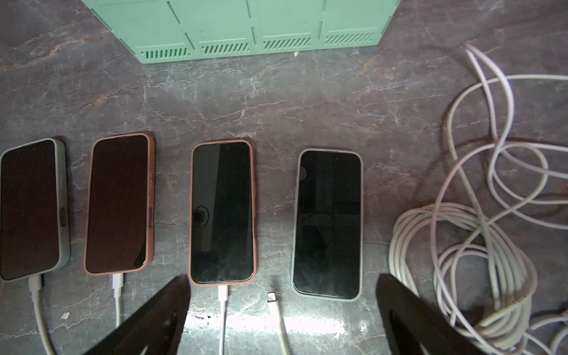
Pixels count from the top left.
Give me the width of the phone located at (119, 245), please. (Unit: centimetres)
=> I'd say 7.8 cm.
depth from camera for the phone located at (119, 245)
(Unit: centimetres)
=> 22.3 cm, roughly.
